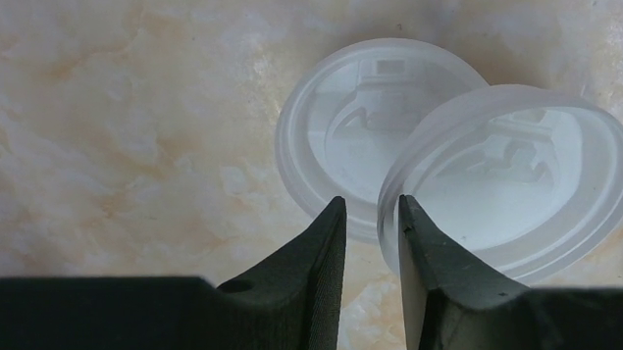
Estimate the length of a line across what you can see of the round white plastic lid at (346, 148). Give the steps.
Real span ≈ 9.3 cm
Edges: (303, 209), (423, 42)
Span in the image = √((423 − 303)² + (209 − 42)²) = 206 px
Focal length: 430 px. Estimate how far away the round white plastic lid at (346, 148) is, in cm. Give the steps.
Depth = focal length × real span ÷ span in the image = 430 × 9.3 ÷ 206 = 19.4 cm
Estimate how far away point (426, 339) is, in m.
0.080
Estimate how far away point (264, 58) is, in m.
0.181
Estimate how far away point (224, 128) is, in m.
0.197
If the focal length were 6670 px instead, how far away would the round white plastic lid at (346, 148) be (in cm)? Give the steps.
Depth = focal length × real span ÷ span in the image = 6670 × 9.3 ÷ 206 = 301.1 cm
